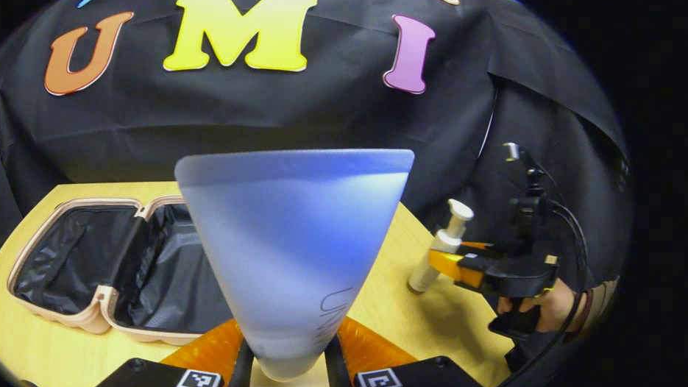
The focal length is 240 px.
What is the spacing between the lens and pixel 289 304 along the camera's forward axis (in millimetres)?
63

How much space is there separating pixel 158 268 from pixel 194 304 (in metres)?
0.10

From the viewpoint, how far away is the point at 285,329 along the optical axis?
0.235 feet

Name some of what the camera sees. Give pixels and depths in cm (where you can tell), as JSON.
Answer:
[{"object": "pale blue tube", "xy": [296, 240], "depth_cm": 5.1}, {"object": "white pump bottle", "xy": [441, 248]}, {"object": "wooden table", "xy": [45, 358]}, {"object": "beige suitcase", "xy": [101, 314]}]

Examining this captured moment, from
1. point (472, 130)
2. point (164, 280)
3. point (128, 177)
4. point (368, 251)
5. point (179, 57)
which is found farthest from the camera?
point (472, 130)

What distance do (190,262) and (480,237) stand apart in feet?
3.31

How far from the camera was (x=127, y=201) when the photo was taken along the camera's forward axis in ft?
0.97

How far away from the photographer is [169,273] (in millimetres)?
261

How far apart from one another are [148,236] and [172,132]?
0.30 metres

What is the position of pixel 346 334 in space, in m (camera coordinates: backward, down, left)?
(-0.106, 0.086, -0.005)

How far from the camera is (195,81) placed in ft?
1.26

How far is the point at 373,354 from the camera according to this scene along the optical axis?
8.5 centimetres

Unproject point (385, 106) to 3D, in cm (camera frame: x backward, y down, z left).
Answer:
(-59.2, -26.8, -12.4)

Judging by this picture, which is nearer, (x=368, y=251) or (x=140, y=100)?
(x=368, y=251)

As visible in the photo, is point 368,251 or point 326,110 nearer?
point 368,251

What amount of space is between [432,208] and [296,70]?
0.67 metres

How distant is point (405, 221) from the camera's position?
1.998 ft

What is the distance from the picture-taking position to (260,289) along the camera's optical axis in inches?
2.26
